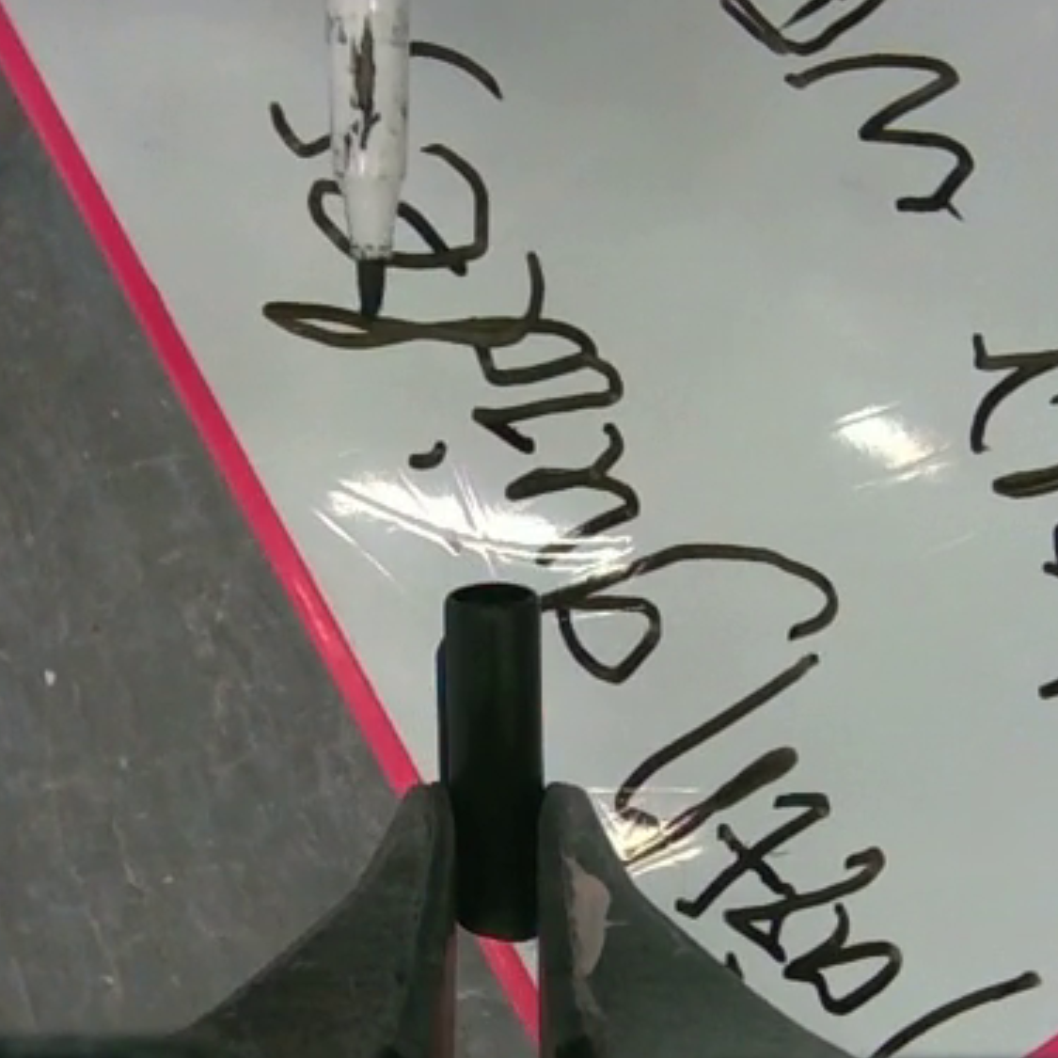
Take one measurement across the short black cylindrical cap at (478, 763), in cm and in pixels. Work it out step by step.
Real size ≈ 1.1 cm
Edges: (442, 764), (544, 762)
Size in the image = sqrt((544 - 442)^2 + (764 - 762)^2) = 102 px
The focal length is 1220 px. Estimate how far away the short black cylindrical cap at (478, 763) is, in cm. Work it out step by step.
Depth = focal length * real size / size in the image = 1220 * 1.1 / 102 = 13.2 cm
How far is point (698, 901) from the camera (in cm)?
25.4
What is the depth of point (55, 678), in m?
0.58
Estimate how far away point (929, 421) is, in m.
0.27
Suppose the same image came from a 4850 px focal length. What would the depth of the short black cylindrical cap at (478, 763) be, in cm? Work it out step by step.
Depth = focal length * real size / size in the image = 4850 * 1.1 / 102 = 52.3 cm
